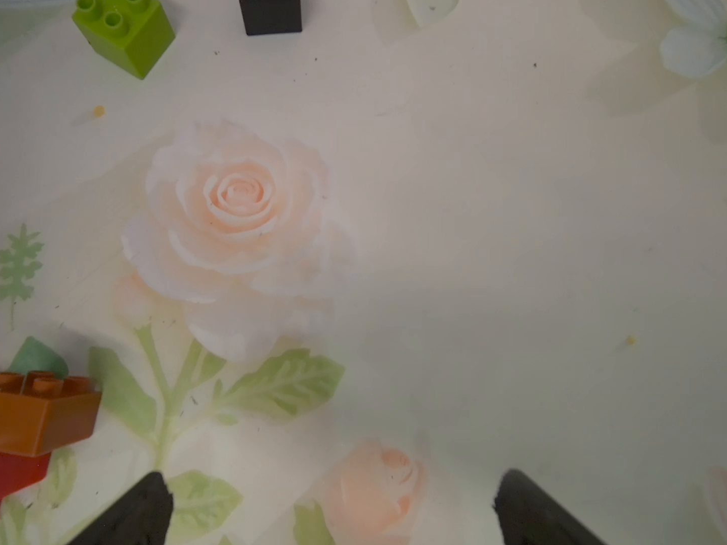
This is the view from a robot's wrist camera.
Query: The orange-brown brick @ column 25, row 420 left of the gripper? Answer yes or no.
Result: yes
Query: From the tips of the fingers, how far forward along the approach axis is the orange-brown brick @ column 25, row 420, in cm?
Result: ~3.1 cm
